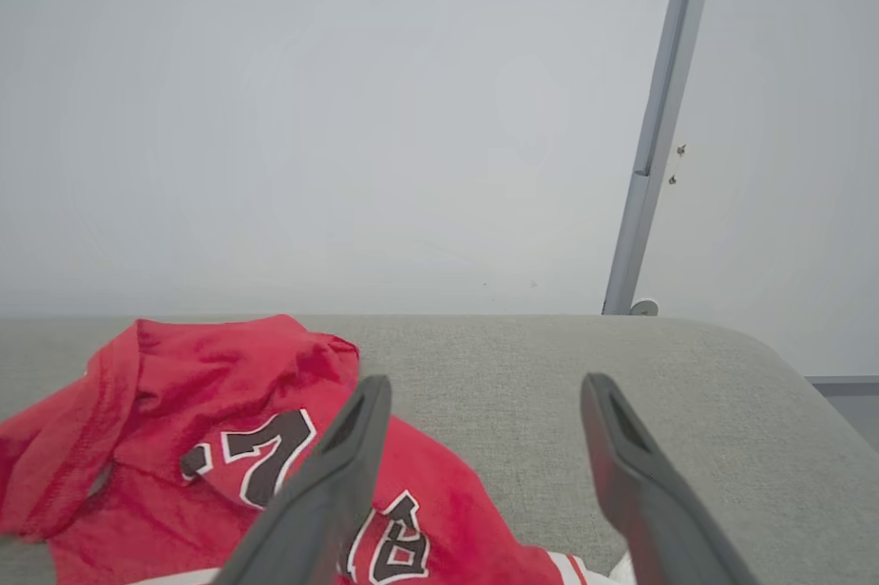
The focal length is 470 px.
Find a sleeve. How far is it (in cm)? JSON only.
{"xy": [25, 477], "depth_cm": 21.1}
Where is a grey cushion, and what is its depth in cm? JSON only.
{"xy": [874, 584], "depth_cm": 25.1}
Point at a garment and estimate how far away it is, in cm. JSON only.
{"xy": [198, 408], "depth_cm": 24.4}
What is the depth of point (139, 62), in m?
0.448
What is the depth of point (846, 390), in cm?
93.7
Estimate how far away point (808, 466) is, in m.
0.320
